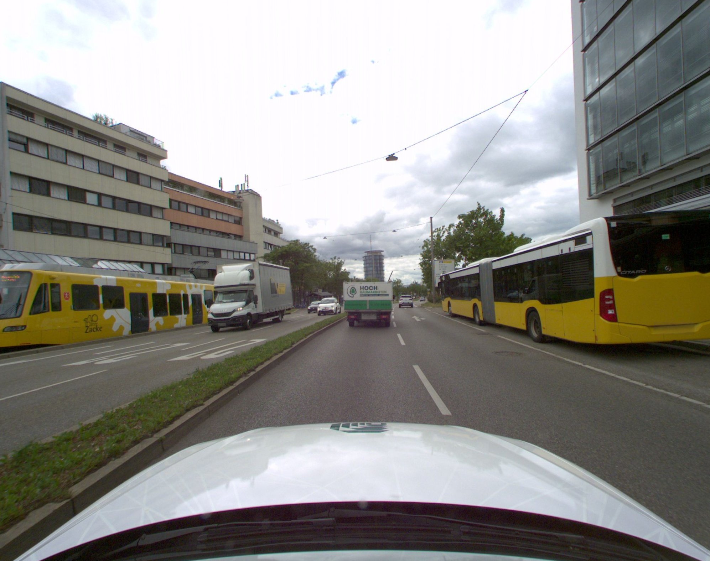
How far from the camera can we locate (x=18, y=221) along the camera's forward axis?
109 feet

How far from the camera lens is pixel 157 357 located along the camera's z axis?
9845 mm

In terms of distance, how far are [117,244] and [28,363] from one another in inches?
1456

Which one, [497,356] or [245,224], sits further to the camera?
[245,224]

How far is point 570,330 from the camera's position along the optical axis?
842 centimetres

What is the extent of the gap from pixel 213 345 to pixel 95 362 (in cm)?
328

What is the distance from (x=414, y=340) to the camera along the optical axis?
11329 mm

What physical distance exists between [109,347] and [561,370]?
596 inches

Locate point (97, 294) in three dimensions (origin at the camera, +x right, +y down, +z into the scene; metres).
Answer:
(-14.22, 0.79, 19.02)

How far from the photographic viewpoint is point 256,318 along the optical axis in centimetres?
1883

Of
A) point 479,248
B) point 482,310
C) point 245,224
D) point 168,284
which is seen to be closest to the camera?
point 482,310

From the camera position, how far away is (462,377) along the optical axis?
6196 mm

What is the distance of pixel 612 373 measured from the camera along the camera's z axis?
6.39 metres

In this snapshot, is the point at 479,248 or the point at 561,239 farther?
the point at 479,248

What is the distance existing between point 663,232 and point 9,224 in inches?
1821

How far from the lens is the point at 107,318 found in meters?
17.0

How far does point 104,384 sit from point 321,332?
7880 millimetres

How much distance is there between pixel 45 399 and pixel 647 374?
34.0 ft

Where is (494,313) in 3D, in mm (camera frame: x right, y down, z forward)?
(5661, 1332, 14009)

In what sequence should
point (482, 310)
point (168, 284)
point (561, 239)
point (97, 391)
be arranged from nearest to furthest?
point (97, 391) → point (561, 239) → point (482, 310) → point (168, 284)

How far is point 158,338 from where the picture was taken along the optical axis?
1661 centimetres

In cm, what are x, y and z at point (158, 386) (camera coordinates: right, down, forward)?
(-348, 186, 605)

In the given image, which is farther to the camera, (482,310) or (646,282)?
(482,310)
